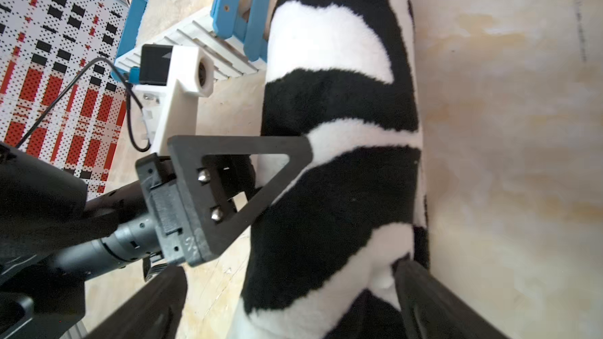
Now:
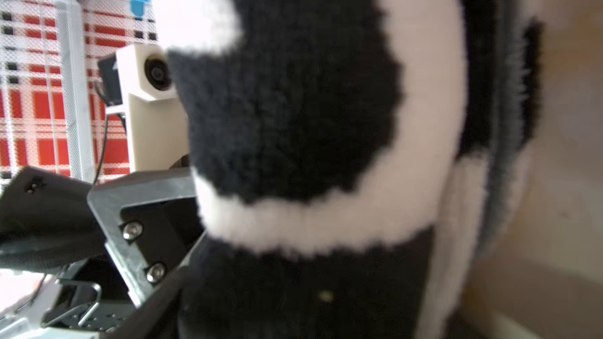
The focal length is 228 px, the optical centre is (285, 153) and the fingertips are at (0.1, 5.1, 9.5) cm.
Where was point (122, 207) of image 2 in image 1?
[205, 154]
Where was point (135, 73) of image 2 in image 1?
[193, 68]
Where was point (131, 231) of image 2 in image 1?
[207, 175]
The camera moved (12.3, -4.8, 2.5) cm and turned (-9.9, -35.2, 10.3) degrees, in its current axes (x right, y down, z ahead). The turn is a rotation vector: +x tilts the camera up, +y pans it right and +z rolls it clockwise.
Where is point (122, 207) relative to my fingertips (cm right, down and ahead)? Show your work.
In image 1: (205, 154)
Lens distortion: small
Corrected for the turn = (205, 154) rotated by (9.9, 35.2, -10.3) degrees = (347, 115)
Parallax in x = 347 - 122 = 225 px
Pixels from centre = 347 - 285 = 62 px
Depth = (focal length × move right - pixels from centre × move ahead) / parallax = (228 × 12.3 - 62 × 2.5) / 225 = (2804.4 - 155) / 225 = 2649.4 / 225 = 11.8 cm
Right of the camera ≈ -8.5 cm
Down from the camera ≈ 2.6 cm
From the fingertips = (right, down, depth) - fingertips = (-8.5, 2.6, 11.8) - (0.1, 5.1, 9.5) = (-8.6, -2.5, 2.3) cm
Between the fingers? no
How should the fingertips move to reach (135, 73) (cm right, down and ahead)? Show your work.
In image 1: (193, 68)
Lens distortion: small
Corrected for the turn = (193, 68) rotated by (9.9, 35.2, -10.3) degrees = (319, 32)
Parallax in x = 319 - 135 = 184 px
Pixels from centre = 319 - 285 = 34 px
Depth = (focal length × move right - pixels from centre × move ahead) / parallax = (228 × 12.3 - 34 × 2.5) / 184 = (2804.4 - 85) / 184 = 2719.4 / 184 = 14.8 cm
Right of the camera ≈ -9.8 cm
Down from the camera ≈ -4.9 cm
From the fingertips = (right, down, depth) - fingertips = (-9.8, -4.9, 14.8) - (0.1, 5.1, 9.5) = (-9.9, -10.0, 5.3) cm
Between the fingers? no
